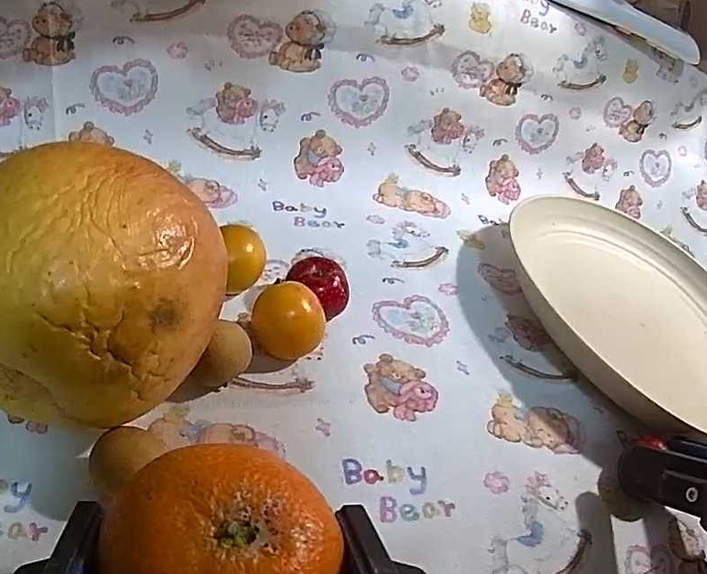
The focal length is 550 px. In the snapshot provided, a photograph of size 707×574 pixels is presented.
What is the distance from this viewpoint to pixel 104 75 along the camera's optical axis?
0.834 feet

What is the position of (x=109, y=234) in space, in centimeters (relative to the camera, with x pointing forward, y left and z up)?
(11.9, 5.7, 1.4)

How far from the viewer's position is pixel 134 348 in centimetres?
12.3

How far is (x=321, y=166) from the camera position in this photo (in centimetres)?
32.1

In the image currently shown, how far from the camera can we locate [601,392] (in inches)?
9.40

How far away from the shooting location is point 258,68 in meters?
0.279

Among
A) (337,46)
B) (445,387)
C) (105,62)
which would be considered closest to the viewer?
(445,387)

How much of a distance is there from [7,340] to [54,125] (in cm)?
19.9

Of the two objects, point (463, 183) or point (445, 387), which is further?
point (463, 183)

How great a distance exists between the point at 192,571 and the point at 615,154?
0.413 m

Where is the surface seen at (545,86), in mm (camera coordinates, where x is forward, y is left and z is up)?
(333, -133, 134)

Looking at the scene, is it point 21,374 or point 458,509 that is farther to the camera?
point 458,509

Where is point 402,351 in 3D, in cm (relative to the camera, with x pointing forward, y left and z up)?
(22.6, -2.0, -2.6)

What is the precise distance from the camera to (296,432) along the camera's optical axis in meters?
0.181

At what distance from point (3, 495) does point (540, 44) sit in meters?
0.362

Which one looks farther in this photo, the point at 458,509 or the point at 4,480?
the point at 458,509

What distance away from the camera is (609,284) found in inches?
12.15

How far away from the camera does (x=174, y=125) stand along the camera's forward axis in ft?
0.931

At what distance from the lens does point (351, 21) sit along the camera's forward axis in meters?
0.274

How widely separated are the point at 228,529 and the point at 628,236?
351mm

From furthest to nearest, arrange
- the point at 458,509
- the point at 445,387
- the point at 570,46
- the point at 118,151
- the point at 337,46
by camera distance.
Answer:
the point at 570,46 > the point at 337,46 > the point at 445,387 > the point at 458,509 > the point at 118,151

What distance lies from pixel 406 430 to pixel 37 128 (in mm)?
244

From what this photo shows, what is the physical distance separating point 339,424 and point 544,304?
11.1 cm
